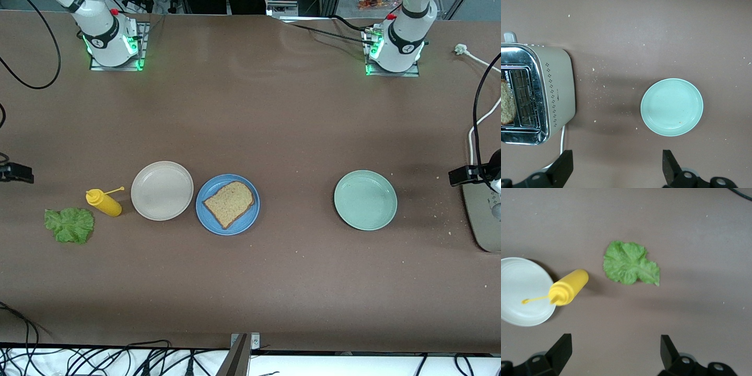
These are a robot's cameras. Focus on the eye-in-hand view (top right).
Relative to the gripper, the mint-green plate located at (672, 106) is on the right.
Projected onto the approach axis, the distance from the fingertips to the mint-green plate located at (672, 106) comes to 34 centimeters.
